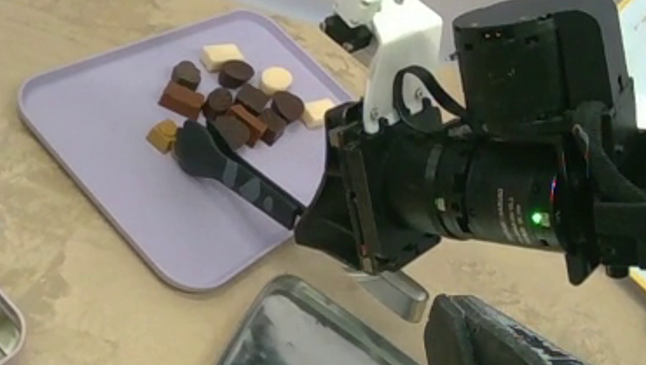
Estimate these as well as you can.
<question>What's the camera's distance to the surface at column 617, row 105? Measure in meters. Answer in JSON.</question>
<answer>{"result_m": 0.342}</answer>
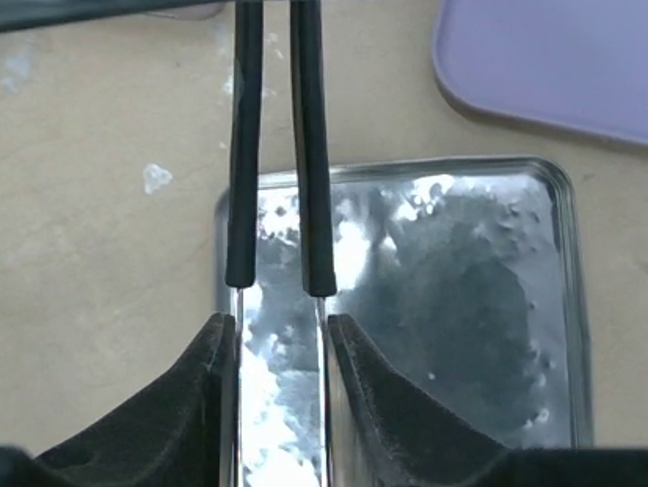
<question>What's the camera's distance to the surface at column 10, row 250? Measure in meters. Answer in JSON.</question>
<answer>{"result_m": 0.380}</answer>
